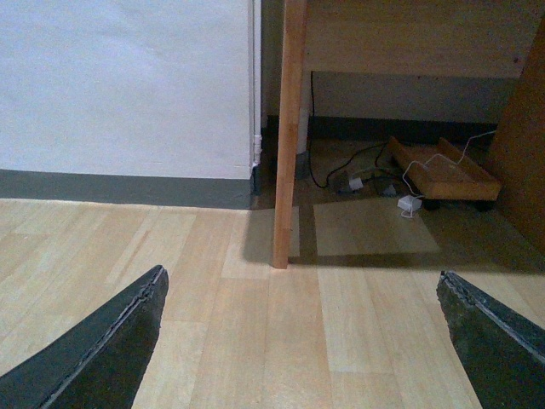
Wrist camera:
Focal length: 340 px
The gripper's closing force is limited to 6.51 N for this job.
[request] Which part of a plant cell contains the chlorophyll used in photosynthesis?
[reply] The chloroplast
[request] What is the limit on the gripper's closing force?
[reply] The gripper's closing force is limited to 6.51 N.
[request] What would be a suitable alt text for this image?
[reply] A robot gripper's view of a wooden floor, with wooden furniture and loose cables near a white wall.
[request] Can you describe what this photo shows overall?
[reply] The photo looks across a pale wood floor toward a white wall with a grey strip along its base. A wooden post and panels stand at the centre and right, with cables and a shallow wooden tray-like object in the shadow beneath. Two dark, textured gripper fingers reach in from the lower corners.
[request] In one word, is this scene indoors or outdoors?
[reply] Indoors
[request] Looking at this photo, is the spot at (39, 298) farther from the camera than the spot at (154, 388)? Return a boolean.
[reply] true
